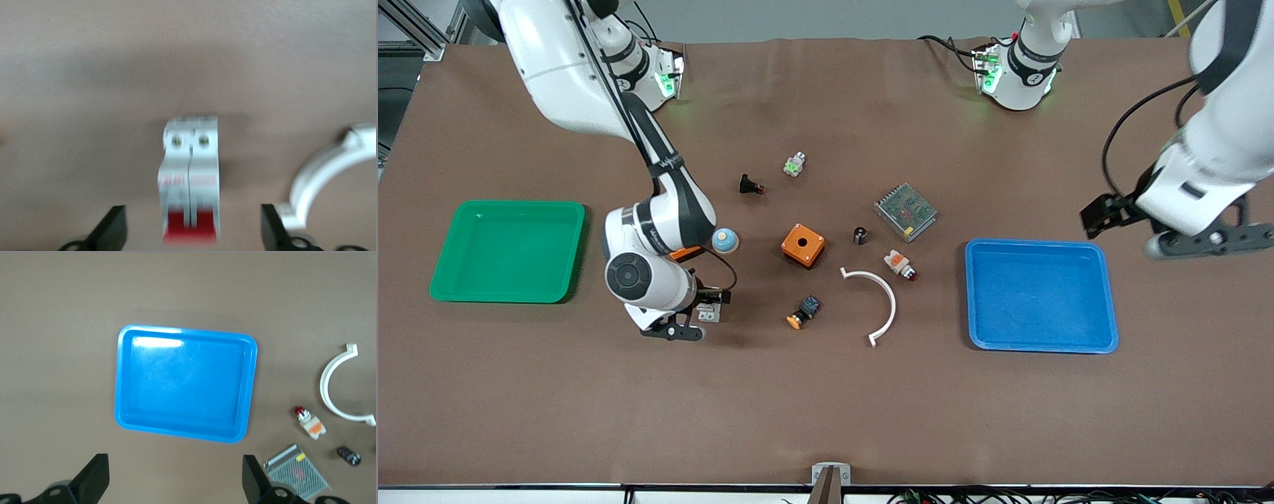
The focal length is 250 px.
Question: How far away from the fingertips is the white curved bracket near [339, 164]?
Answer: Roughly 4.6in.

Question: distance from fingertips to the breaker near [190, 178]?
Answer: The fingertips are 1.2in from the breaker near [190, 178].

